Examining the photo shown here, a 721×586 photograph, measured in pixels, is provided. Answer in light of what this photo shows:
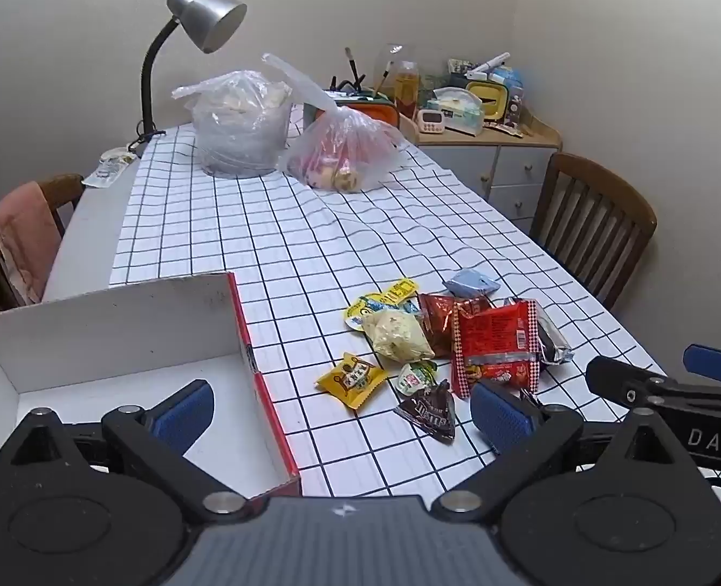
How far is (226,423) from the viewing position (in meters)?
0.35

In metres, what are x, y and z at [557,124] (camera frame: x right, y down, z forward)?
(0.682, -0.570, 1.180)

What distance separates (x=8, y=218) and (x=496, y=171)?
1.28 metres

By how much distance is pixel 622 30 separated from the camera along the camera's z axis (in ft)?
2.62

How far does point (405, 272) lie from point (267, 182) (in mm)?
361

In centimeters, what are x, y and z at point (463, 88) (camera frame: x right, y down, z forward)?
(33.0, -64.1, 112.8)

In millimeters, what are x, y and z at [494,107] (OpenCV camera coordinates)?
(447, -609, 1183)

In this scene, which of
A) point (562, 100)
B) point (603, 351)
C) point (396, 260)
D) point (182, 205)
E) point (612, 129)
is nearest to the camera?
point (603, 351)

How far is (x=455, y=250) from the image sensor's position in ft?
2.03

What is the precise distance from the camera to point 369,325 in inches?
17.38

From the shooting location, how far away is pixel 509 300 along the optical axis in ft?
1.76

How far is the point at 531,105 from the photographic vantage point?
49.51 inches

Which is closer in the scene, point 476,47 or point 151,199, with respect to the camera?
point 151,199

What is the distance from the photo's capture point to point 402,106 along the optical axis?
3.373 ft

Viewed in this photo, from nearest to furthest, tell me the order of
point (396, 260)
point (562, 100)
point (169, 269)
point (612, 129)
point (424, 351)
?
point (424, 351) < point (169, 269) < point (396, 260) < point (612, 129) < point (562, 100)

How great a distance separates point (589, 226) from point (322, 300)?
3.378 ft

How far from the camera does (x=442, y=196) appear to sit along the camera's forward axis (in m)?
0.77

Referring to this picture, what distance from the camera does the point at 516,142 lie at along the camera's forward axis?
3.636ft

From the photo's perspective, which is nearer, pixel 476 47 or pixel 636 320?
pixel 636 320

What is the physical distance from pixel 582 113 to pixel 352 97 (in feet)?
2.64

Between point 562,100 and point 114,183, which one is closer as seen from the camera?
point 114,183

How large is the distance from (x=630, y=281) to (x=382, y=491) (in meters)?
1.10

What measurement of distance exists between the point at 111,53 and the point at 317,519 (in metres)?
1.17
